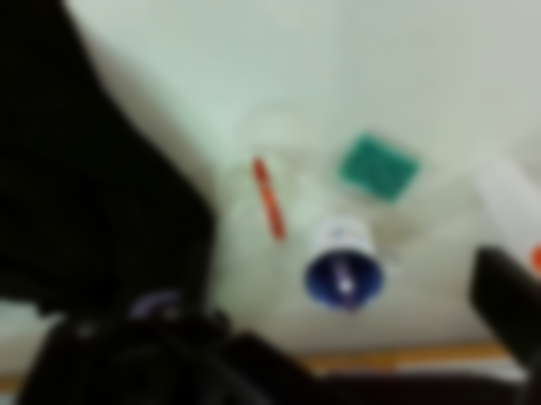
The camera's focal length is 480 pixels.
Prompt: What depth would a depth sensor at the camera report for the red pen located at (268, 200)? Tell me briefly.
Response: Approximately 54.9 centimeters.

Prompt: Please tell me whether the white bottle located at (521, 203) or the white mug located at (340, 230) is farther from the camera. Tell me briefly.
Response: The white mug is the more distant one.

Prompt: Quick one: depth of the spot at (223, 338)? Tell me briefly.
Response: The spot at (223, 338) sits about 9.8 centimeters away.

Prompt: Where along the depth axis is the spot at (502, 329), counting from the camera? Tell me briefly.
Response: Somewhere near 14.3 centimeters.

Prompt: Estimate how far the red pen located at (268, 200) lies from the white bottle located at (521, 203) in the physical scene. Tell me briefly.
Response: It's about 27.2 centimeters.

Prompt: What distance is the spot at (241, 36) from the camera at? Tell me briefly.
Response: 53.0 centimeters, roughly.

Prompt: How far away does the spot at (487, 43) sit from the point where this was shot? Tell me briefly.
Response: 52.2 centimeters.

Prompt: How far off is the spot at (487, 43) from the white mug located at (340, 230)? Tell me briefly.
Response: Close to 26.3 centimeters.

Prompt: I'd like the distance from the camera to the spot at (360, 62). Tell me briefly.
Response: That's 53.9 centimeters.

